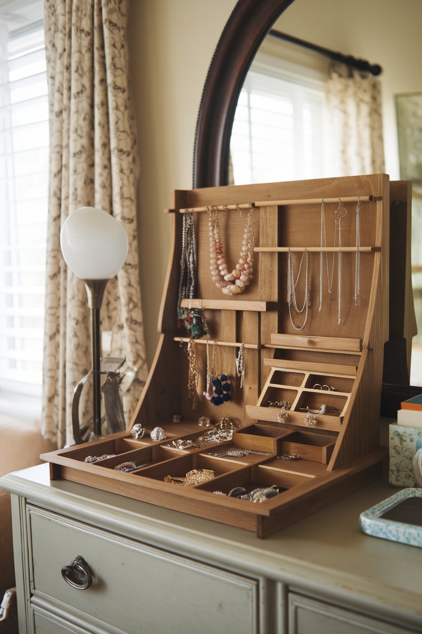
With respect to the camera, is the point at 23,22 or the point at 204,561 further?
the point at 23,22

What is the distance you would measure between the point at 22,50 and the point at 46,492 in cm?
202

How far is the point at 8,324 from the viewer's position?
8.82ft

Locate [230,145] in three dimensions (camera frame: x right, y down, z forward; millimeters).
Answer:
(55, -480, 1642)

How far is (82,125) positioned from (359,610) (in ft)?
5.40

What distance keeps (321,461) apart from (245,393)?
0.30 metres

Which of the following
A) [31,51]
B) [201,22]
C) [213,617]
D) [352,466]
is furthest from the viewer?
[31,51]

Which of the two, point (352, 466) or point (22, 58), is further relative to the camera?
point (22, 58)

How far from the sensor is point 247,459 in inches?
46.5

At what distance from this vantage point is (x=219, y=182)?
65.0 inches

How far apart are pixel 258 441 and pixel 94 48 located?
1368mm

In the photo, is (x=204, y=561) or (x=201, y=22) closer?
(x=204, y=561)

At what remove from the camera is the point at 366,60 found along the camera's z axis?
4.42 ft

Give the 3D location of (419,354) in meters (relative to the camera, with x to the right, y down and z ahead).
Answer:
(0.46, 0.08, 1.30)

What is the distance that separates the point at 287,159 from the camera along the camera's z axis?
152 cm

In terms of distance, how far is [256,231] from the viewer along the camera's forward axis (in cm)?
138

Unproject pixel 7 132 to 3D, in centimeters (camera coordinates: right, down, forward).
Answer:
(-90, -81, 257)

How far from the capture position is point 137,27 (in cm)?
189

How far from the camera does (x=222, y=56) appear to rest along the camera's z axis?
160 cm

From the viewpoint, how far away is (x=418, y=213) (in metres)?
1.28

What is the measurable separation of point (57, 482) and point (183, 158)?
1.06 metres

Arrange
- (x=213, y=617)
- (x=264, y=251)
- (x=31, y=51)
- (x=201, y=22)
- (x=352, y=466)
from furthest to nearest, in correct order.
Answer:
(x=31, y=51)
(x=201, y=22)
(x=264, y=251)
(x=352, y=466)
(x=213, y=617)

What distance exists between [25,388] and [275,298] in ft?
5.39
